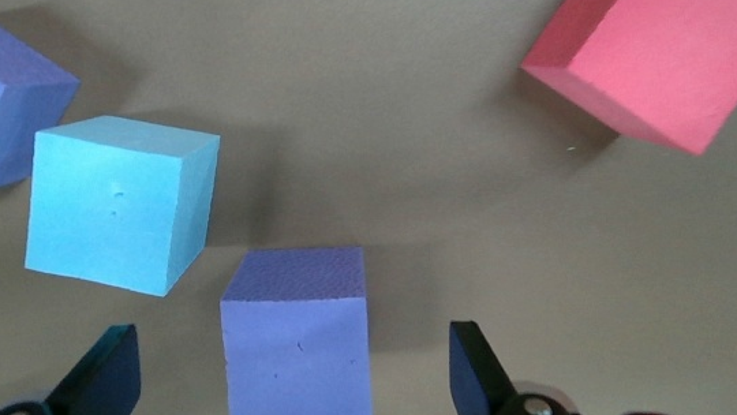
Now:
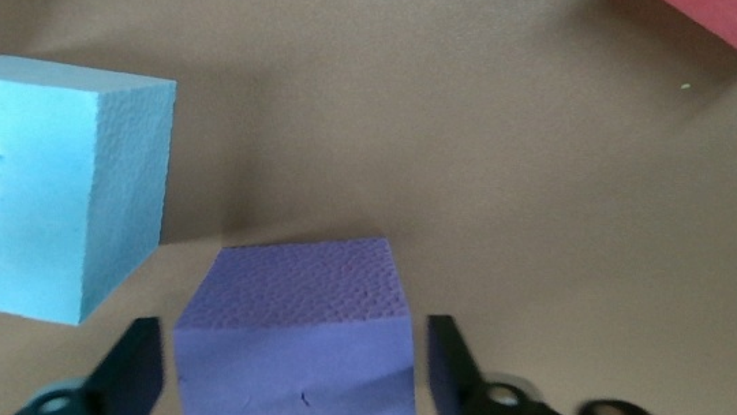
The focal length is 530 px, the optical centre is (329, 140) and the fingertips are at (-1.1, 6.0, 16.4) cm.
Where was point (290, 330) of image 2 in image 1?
[291, 304]
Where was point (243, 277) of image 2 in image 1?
[263, 270]
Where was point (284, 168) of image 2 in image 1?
[292, 197]
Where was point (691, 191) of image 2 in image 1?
[575, 220]
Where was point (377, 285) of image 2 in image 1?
[349, 278]
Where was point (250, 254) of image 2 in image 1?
[267, 255]
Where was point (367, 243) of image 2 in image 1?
[347, 250]
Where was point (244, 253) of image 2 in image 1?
[264, 254]
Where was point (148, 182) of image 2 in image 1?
[201, 205]
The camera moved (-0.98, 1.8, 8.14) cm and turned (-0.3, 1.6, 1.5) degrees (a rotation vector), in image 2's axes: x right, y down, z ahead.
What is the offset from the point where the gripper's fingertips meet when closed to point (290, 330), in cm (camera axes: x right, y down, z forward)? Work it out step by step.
In image 1: (291, 304)
Lens distortion: small
Without the rotation = (291, 304) rotated by (0.3, -1.6, -1.5) degrees = (280, 302)
Shift in y = 302 - 330 = -28 px
Pixels from centre = 302 - 140 = 162 px
Depth = (focal length · move down - pixels from centre · move ahead) / shift = (530 · 1.8 - 162 · 8.14) / (-28) = (954 - 1318.68) / (-28) = -364.68 / (-28) = 13.0 cm
Right of the camera = (x - centre x) · depth / focal length = (290 - 329) · 13.0 / 530 = -1.0 cm
Down from the camera = (y - centre y) · depth / focal length = (330 - 140) · 13.0 / 530 = 4.7 cm
From the fingertips = (right, down, depth) - fingertips = (-1.0, 4.7, 13.0) - (-1.1, 6.0, 16.4) = (0.1, -1.3, -3.4) cm
Would closing now pinch that exact spot? maybe
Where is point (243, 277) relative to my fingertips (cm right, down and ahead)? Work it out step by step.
In image 1: (263, 270)
Lens distortion: small
Without the rotation = (263, 270) rotated by (0.3, -1.6, -1.5) degrees = (251, 269)
Shift in x = 251 - 243 = 8 px, too small to triangulate
Depth by eye ≈ 15.9 cm
Right of the camera = (x - centre x) · depth / focal length = (243 - 329) · 15.9 / 530 = -2.6 cm
Down from the camera = (y - centre y) · depth / focal length = (277 - 140) · 15.9 / 530 = 4.1 cm
From the fingertips = (right, down, depth) - fingertips = (-2.6, 4.1, 15.9) - (-1.1, 6.0, 16.4) = (-1.5, -1.9, -0.5) cm
Would closing now pinch that exact spot? no
